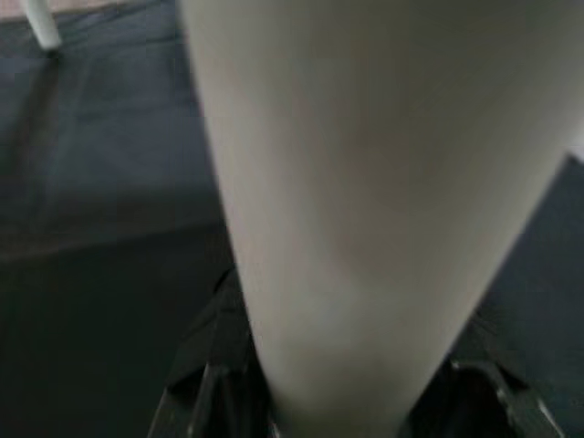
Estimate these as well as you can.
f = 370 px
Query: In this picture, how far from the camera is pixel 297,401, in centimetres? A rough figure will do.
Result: 6 centimetres
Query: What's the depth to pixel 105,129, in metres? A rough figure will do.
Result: 0.39 metres
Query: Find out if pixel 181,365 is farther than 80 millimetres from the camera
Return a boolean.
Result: false
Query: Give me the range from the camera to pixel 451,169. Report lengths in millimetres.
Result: 42 millimetres
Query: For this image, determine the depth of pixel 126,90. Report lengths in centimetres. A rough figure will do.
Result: 44 centimetres
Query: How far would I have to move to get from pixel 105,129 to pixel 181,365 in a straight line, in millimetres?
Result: 391 millimetres
